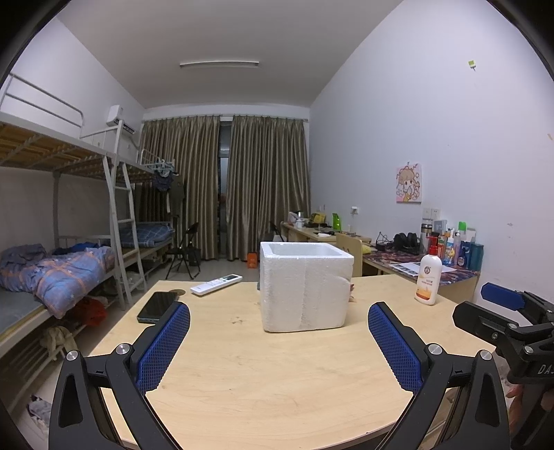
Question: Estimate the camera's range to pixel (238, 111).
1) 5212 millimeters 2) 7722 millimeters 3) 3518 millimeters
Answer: 3)

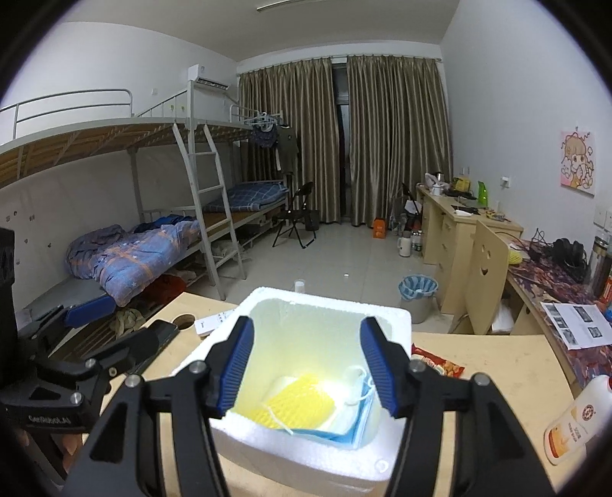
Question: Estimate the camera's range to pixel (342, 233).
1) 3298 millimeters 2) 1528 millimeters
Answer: 1)

